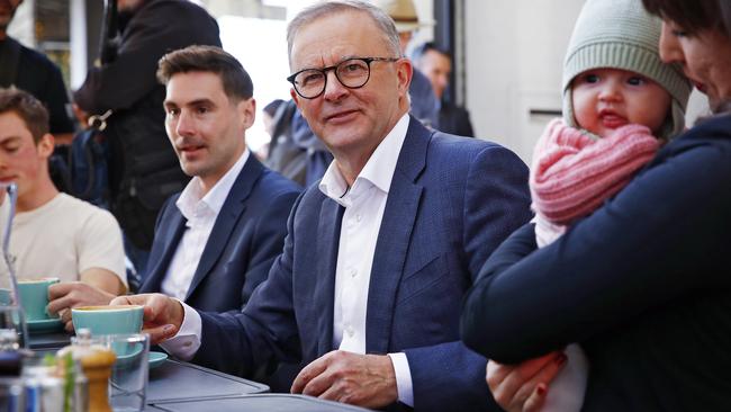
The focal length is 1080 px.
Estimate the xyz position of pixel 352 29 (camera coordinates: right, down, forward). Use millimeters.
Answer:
(-28, -383, 2346)

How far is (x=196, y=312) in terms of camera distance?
2297 millimetres

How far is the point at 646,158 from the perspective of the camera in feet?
4.85

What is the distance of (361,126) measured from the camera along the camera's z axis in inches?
90.2

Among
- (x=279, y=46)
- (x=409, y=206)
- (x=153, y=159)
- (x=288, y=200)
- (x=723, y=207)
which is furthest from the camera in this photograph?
(x=279, y=46)

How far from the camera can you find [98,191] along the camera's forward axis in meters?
3.91

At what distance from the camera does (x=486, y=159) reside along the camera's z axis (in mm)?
2107

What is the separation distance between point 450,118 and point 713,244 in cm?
497

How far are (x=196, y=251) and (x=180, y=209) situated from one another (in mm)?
176

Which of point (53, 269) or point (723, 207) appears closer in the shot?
point (723, 207)

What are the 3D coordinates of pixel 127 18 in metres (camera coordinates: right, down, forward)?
(-0.89, -0.70, 4.02)

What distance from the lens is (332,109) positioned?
2.32 meters

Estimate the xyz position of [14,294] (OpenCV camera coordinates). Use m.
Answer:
(-0.54, 0.14, 1.66)

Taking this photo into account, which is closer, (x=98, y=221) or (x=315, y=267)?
(x=315, y=267)

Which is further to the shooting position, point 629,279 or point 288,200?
point 288,200

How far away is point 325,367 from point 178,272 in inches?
46.3

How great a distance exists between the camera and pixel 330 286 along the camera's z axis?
2238 mm

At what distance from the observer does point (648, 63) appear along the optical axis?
1.58m

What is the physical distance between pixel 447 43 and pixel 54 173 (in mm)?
3575

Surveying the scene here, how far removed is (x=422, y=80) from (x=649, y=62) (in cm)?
352

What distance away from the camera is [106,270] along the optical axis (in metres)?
3.26

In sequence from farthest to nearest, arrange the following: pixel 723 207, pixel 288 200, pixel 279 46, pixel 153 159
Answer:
pixel 279 46 > pixel 153 159 > pixel 288 200 > pixel 723 207

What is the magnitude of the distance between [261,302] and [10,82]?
2.16 metres
